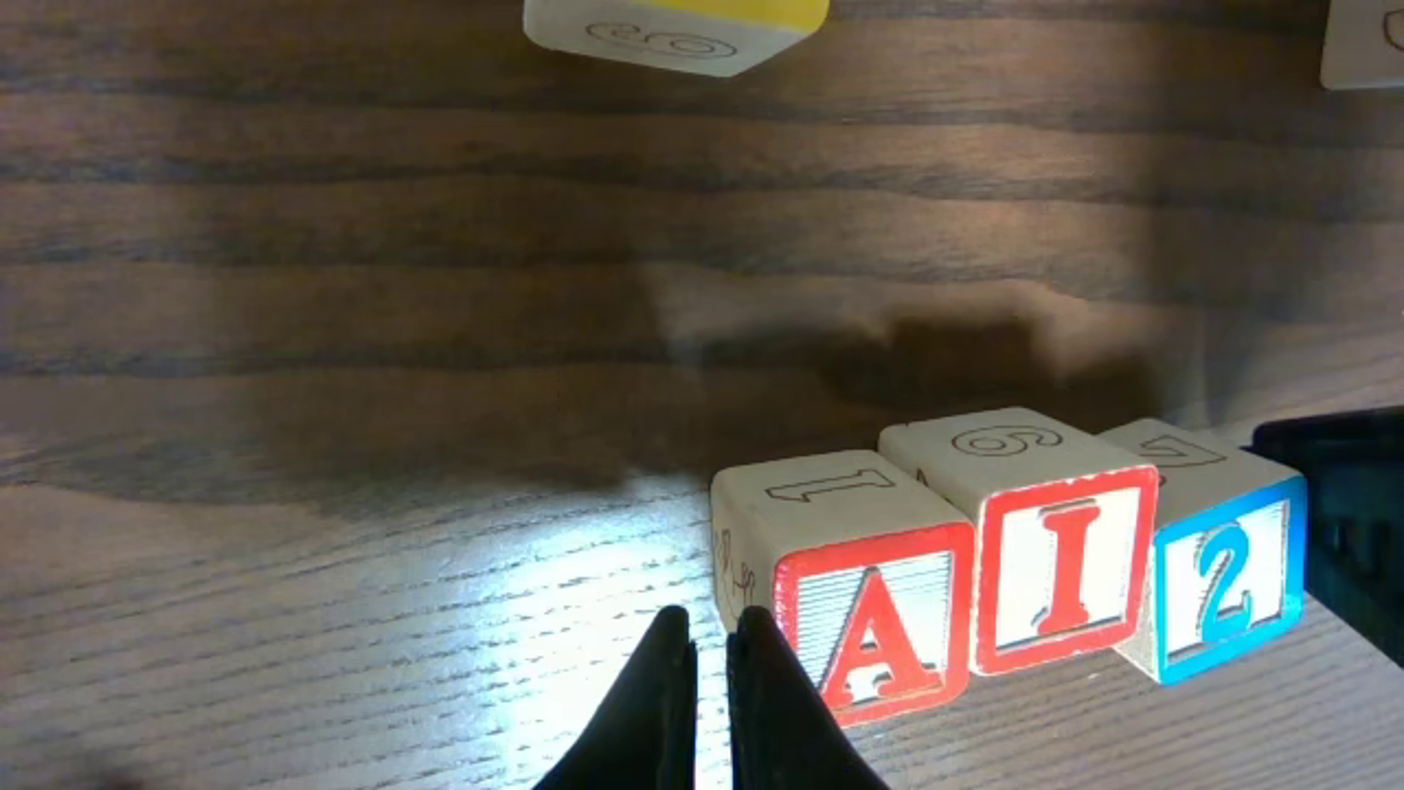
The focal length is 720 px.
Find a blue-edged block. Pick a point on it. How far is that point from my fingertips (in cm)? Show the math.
Where the fingertips would meet: pixel (700, 648), depth ≈ 9.5 cm
Blue-edged block: pixel (1220, 606), depth ≈ 11.1 cm
Ahead = object depth - fingertip depth = 11.1 - 9.5 = 1.6 cm
Right of the fingertips ≈ 8.2 cm
Down from the fingertips ≈ 0.0 cm
Straight-line distance = √(ahead² + right² + down²) = √(1.6² + 8.2² + 0.0²) = 8.4 cm
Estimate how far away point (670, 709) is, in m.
0.076
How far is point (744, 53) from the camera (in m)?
0.085
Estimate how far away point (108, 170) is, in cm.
8.5
